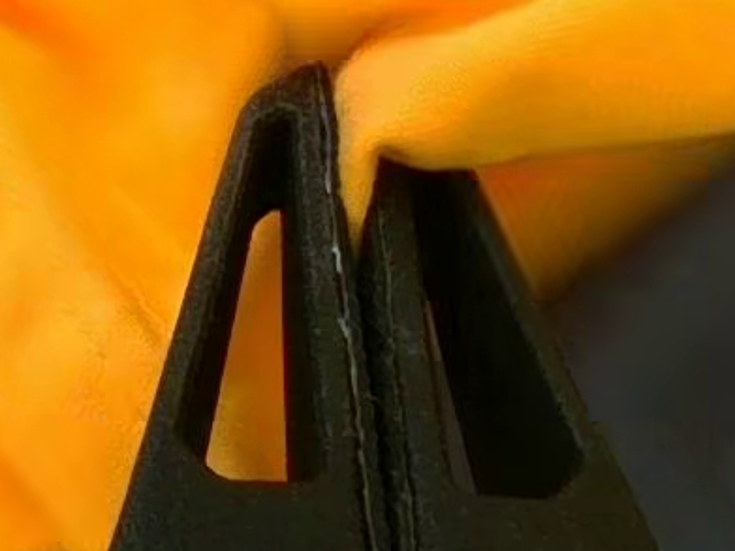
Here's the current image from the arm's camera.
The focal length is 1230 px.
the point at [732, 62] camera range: 13 centimetres
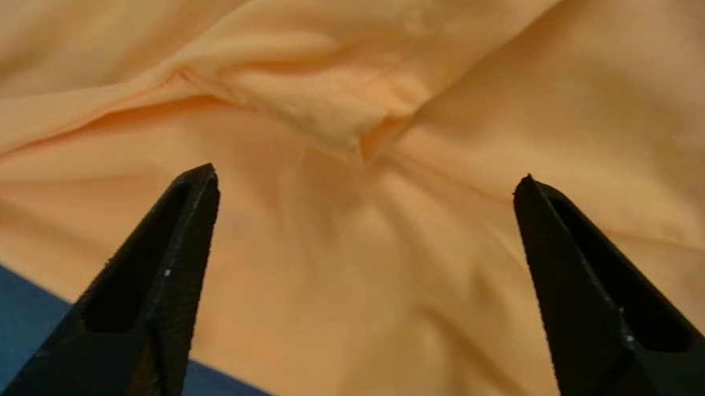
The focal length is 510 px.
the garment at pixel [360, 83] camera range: 14 centimetres
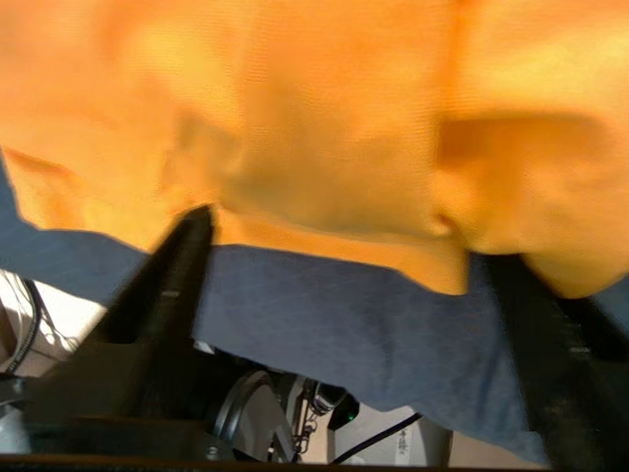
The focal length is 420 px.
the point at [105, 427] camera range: 6 centimetres
